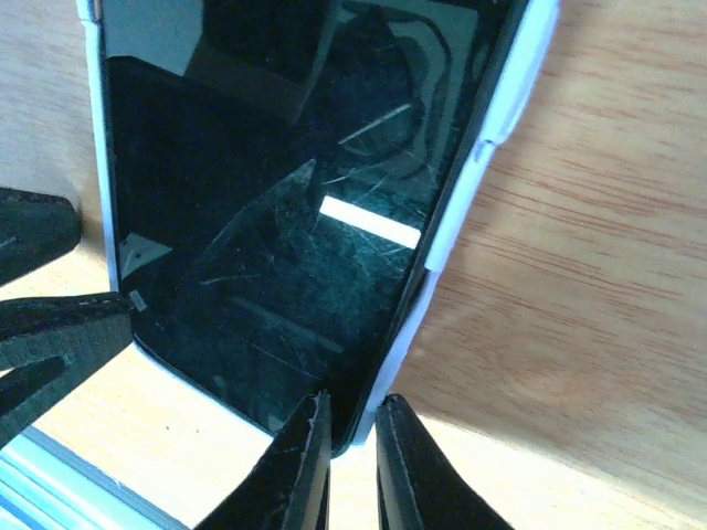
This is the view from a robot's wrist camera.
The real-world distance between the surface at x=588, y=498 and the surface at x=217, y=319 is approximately 89 mm.
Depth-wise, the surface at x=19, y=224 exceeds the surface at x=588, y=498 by 24 mm.
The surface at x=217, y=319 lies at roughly 102 mm from the camera.
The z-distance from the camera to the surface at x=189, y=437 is 148 mm.
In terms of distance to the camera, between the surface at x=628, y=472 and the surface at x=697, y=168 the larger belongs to the surface at x=628, y=472.
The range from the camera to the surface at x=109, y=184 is 99 mm.
